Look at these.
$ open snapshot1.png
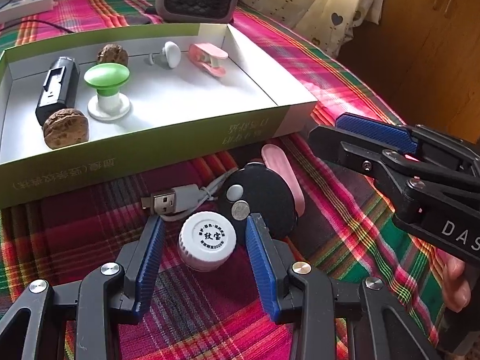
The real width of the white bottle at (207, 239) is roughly 2.6 cm.
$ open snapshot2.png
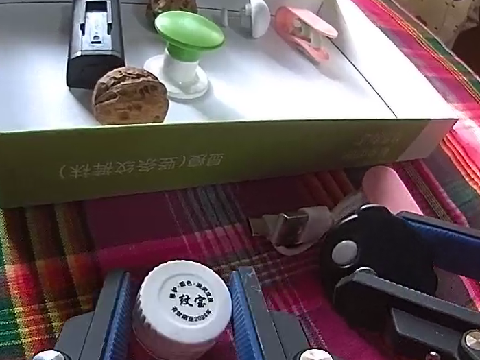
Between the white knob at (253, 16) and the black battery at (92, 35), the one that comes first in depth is the black battery.
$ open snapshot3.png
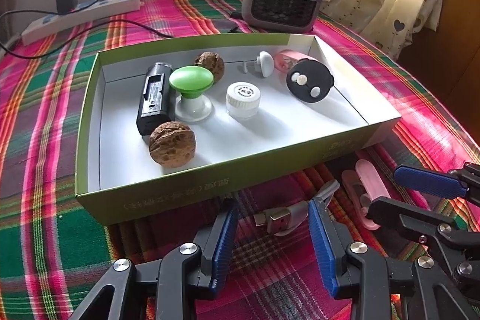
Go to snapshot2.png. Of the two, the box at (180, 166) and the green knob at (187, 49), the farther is the green knob.
